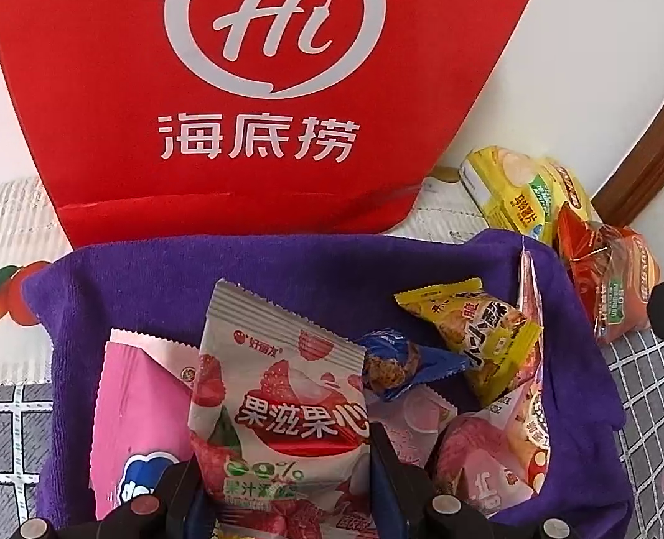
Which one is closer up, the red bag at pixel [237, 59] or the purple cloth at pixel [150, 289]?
The red bag.
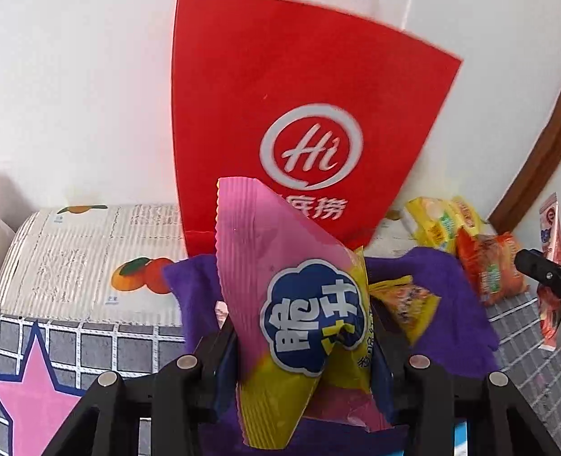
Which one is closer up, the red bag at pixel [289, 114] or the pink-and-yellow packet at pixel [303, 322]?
The pink-and-yellow packet.
